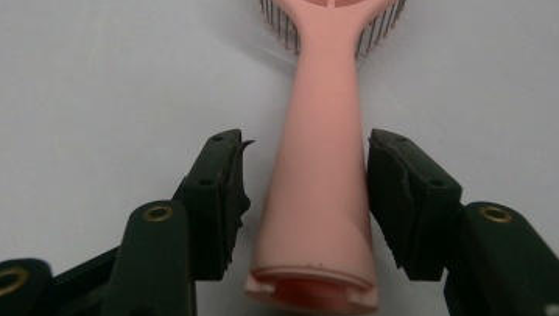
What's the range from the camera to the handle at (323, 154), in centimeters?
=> 8cm
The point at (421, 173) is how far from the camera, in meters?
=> 0.07m
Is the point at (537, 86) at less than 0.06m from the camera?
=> No
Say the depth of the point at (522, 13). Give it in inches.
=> 7in
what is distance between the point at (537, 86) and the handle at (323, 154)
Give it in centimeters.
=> 13cm
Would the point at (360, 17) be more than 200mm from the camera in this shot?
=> No
